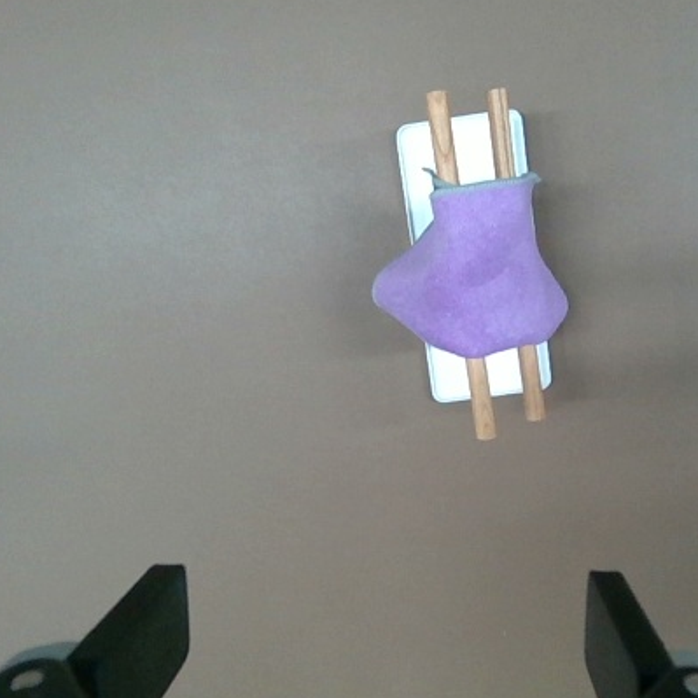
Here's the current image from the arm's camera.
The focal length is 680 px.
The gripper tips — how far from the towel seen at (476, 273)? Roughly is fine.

316 millimeters

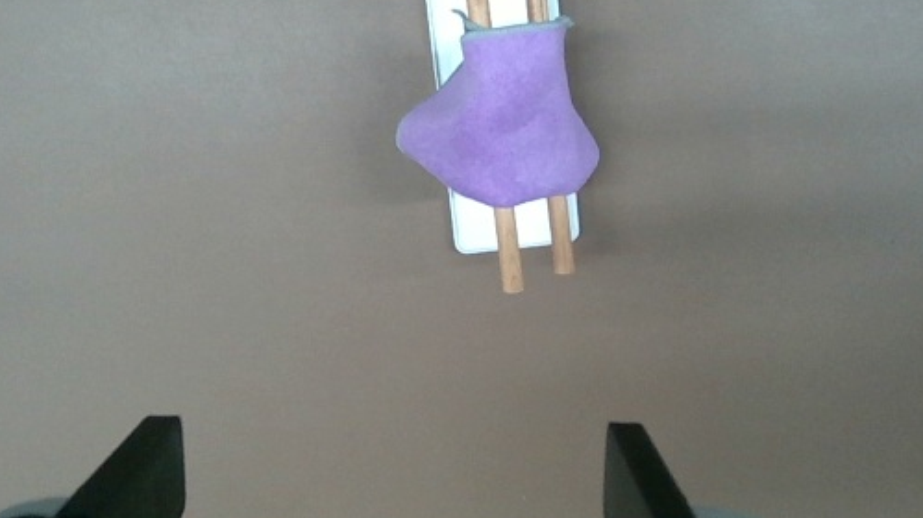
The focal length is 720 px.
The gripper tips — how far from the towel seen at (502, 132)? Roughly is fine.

322 millimeters

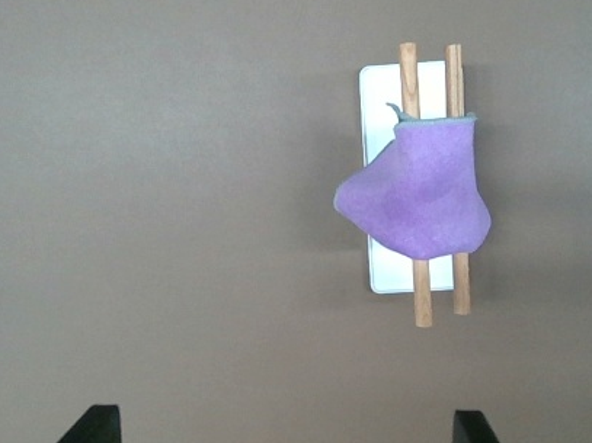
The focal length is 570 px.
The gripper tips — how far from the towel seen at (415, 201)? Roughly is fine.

325 millimeters

